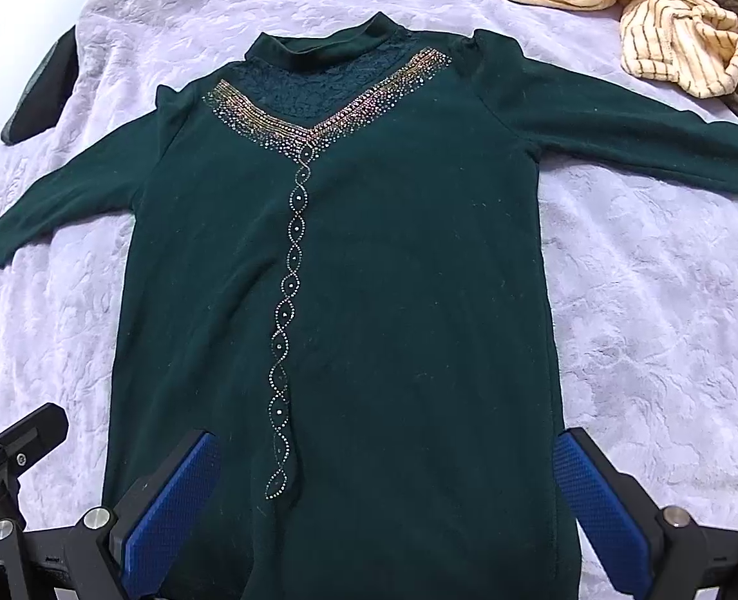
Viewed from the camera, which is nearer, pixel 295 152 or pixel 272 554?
pixel 272 554

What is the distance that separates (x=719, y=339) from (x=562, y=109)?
0.842ft

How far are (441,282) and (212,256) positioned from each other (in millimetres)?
202

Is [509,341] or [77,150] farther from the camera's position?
[77,150]

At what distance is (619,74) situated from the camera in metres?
0.344

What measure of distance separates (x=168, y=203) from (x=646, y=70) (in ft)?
1.828

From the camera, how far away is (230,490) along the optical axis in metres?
0.267

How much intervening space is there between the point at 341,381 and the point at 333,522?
0.338 feet

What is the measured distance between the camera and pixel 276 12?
0.463m

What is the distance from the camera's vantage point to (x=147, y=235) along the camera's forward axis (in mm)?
355

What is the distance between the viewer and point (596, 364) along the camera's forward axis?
10.20 inches

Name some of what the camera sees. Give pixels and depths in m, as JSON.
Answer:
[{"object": "lilac bedspread", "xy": [686, 344], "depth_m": 0.250}]

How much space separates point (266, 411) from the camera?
28.4cm

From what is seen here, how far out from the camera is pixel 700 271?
0.880 feet

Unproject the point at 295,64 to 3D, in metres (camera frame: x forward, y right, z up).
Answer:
(0.384, -0.084, 0.263)

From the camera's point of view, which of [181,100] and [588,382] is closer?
[588,382]

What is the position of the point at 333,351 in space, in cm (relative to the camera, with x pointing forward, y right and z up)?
(29.6, -2.6, -3.8)

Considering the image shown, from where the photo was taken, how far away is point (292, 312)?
312 mm
